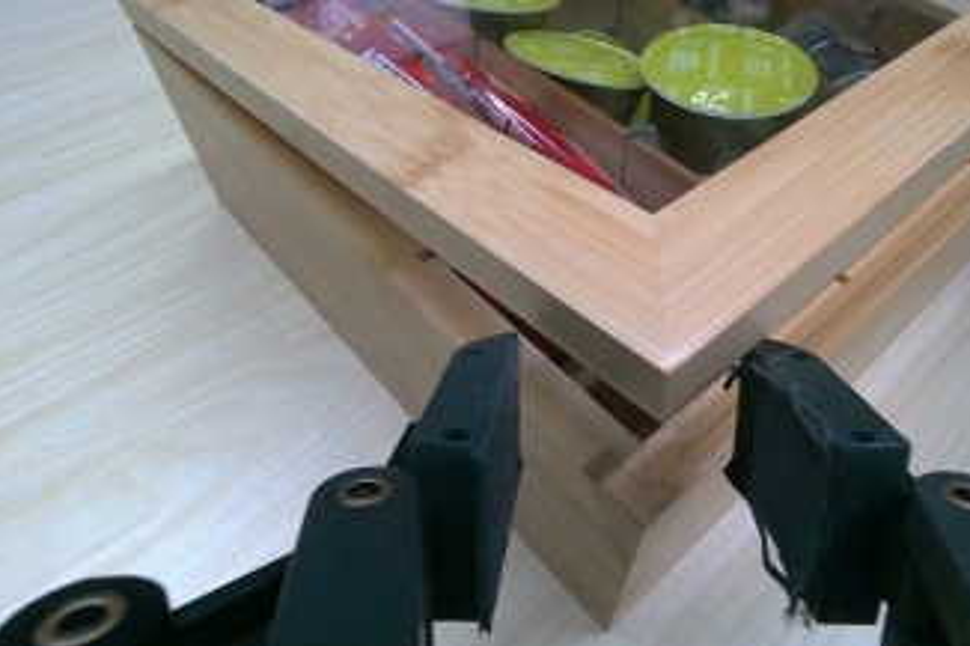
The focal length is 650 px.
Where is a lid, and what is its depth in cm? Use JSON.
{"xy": [727, 69], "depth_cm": 19.1}
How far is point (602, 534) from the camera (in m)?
0.133
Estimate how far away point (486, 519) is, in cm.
7.6
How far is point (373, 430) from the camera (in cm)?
20.6
